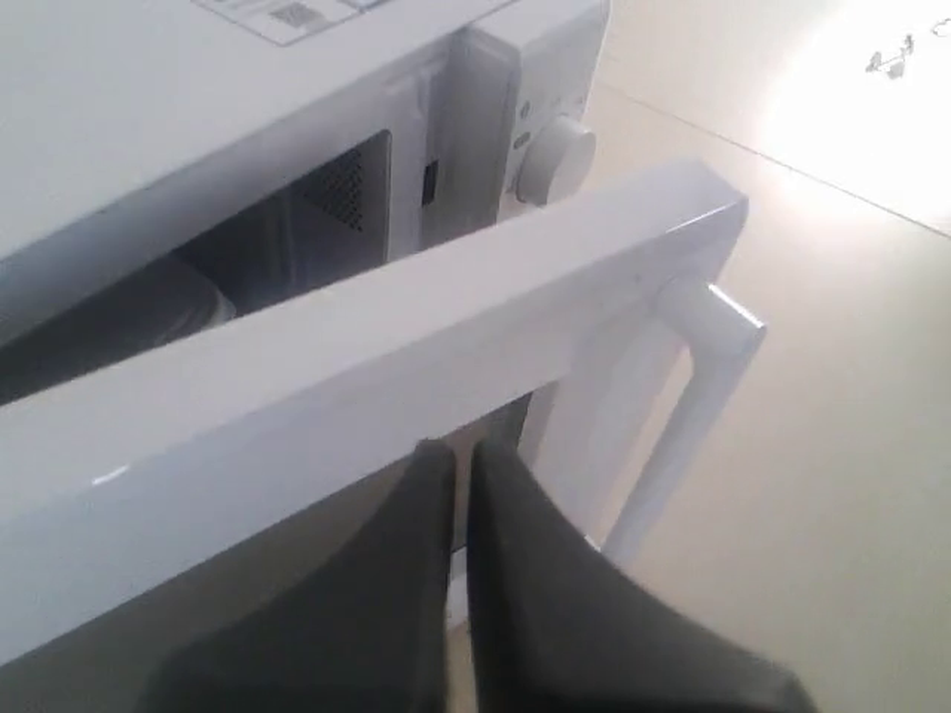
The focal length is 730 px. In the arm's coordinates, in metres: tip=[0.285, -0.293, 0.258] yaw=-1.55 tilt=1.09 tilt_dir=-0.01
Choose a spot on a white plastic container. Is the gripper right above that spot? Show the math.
White plastic container: pixel (179, 305)
Where the gripper would land: below the picture
Error right in the picture: about -0.129 m
Error up in the picture: about 0.181 m
Picture right, in the arm's axes = (cos(yaw), sin(yaw)) = (cos(-1.55), sin(-1.55)) = (0.021, -1.000)
Picture up, in the arm's axes = (-sin(yaw), cos(yaw)) = (1.000, 0.021)
Move = error right * picture right + error up * picture up = -0.129 * (0.021, -1.000) + 0.181 * (1.000, 0.021) = (0.178, 0.133) m
New position = tip + move = (0.285, -0.293) + (0.178, 0.133) = (0.463, -0.160) m
Distance to move = sqrt(0.178^2 + 0.133^2) = 0.222 m
Lined up (within 0.02 m)? 0.222 >= 0.02, so no
